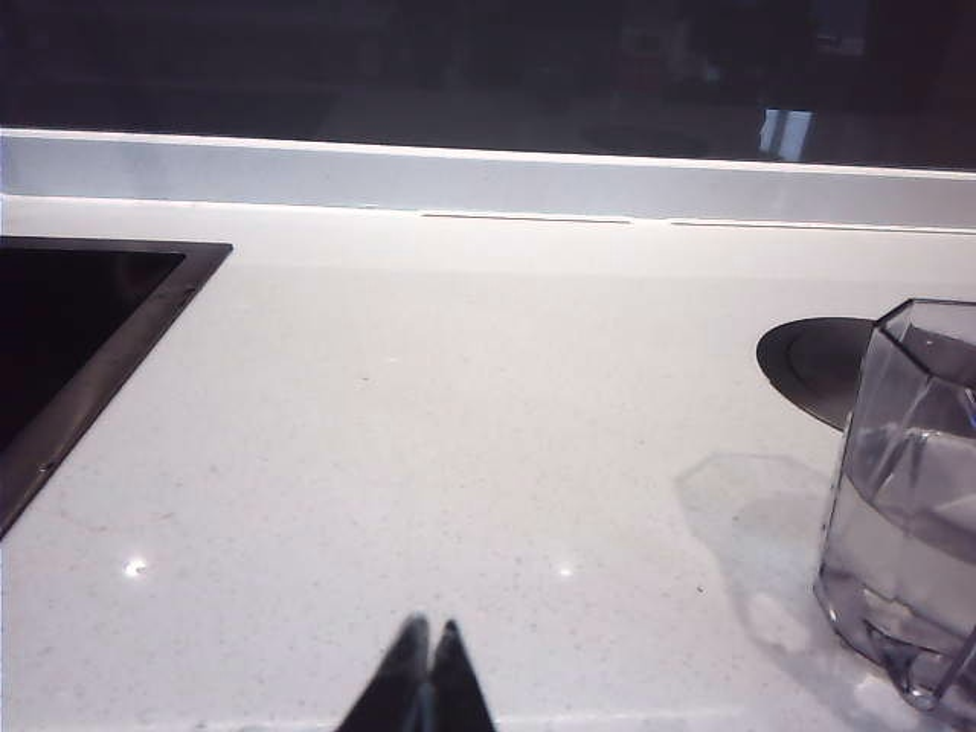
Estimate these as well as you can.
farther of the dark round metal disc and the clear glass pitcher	dark round metal disc
